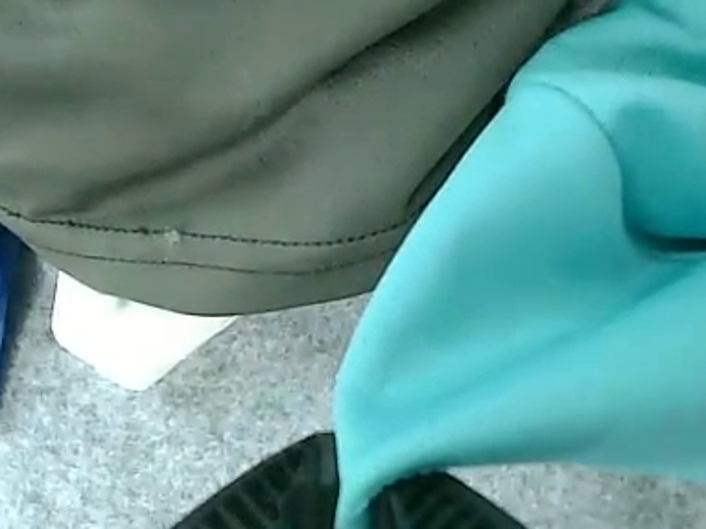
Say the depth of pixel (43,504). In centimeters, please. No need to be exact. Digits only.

22

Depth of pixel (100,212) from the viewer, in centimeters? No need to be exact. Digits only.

18

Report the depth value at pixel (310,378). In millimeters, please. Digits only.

195

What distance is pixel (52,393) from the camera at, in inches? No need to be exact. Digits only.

9

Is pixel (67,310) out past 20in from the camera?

no

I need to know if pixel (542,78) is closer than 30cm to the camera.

yes

